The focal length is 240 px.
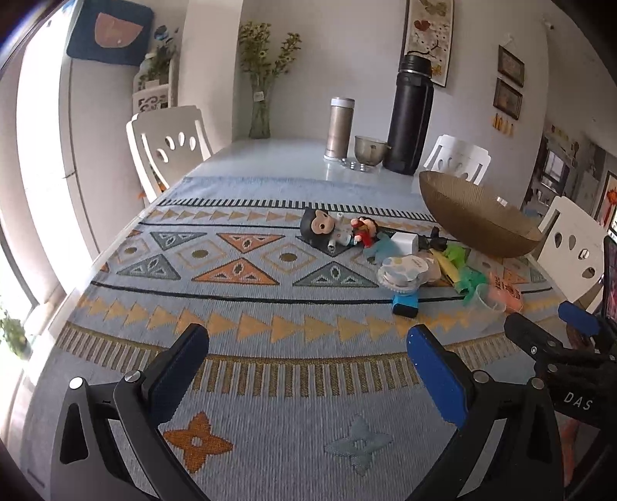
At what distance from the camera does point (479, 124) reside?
0.884 m

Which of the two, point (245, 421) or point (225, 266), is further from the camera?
point (225, 266)

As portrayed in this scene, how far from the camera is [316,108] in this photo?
88.0cm

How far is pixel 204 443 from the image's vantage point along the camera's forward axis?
9.8cm

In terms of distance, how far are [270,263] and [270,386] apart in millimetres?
132

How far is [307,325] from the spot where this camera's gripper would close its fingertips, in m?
0.059

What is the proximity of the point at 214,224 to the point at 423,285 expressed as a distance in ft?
0.881

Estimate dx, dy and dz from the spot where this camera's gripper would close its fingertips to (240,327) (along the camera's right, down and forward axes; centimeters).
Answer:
(-5.1, 2.0, 4.5)

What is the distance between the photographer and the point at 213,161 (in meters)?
0.561

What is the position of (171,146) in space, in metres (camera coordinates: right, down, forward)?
(-0.411, -0.340, 0.586)

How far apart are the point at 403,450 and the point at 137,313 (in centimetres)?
23.1

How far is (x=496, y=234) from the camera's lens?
238mm

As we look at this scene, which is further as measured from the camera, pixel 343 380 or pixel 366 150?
pixel 366 150

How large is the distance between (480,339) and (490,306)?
0.125 ft

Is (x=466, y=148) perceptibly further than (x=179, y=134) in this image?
Yes

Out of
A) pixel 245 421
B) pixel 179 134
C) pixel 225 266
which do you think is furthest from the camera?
pixel 179 134

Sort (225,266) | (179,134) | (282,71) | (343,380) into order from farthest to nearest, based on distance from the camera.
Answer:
(282,71)
(179,134)
(225,266)
(343,380)

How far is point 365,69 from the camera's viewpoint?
770 mm

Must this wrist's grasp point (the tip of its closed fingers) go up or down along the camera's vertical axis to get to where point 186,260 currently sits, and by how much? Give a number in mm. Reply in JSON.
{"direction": "up", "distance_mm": 31}

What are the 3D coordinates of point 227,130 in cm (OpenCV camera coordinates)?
(-30.2, -49.1, 78.4)

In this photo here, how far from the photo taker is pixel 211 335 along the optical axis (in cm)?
16.6

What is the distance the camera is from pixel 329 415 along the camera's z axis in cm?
12.6

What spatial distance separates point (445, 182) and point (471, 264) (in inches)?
9.04

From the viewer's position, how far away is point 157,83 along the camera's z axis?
61.6 centimetres

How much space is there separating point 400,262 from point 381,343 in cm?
8.6

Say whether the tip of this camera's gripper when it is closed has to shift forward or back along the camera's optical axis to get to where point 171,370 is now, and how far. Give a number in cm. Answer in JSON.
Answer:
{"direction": "back", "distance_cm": 6.0}

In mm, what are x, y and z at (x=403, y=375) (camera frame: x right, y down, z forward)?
(73, 88, 150)
